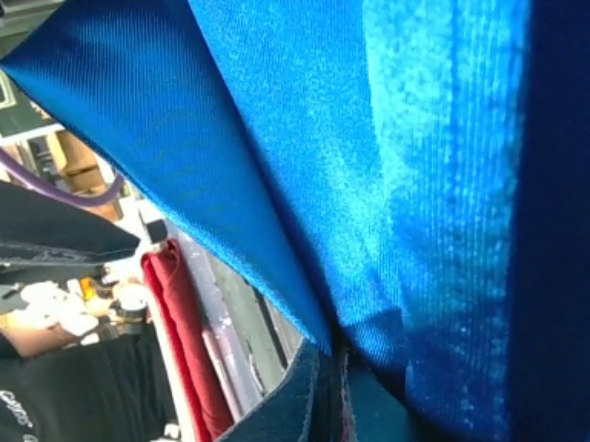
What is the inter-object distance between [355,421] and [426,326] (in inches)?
0.77

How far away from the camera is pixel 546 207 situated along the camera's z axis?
0.202 ft

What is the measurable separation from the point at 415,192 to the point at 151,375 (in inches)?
44.36

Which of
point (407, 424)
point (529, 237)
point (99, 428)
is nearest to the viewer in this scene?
point (529, 237)

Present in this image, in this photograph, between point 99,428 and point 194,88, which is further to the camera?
point 99,428

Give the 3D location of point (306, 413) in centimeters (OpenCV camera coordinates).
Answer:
(0.2, 3.0, 9.2)

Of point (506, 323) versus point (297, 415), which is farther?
point (297, 415)

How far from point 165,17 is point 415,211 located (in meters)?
0.083

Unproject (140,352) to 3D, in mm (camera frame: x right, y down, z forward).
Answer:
(-285, 245, 1124)

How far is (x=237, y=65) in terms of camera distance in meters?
0.115

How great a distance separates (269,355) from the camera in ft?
1.041

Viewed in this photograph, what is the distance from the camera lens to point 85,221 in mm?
136

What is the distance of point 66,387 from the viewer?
105.2 centimetres

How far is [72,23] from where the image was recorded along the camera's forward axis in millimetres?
130

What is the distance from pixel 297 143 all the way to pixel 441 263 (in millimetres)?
46

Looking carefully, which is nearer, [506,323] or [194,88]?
[506,323]

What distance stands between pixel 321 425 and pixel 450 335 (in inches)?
1.07

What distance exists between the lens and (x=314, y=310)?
124mm

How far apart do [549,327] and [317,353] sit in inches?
2.51

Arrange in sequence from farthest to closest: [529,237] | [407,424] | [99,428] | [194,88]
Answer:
[99,428], [194,88], [407,424], [529,237]

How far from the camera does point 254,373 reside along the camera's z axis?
1.171 feet

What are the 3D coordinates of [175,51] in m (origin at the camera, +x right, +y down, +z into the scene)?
(-0.025, -0.035, 0.131)

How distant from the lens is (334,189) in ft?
0.348
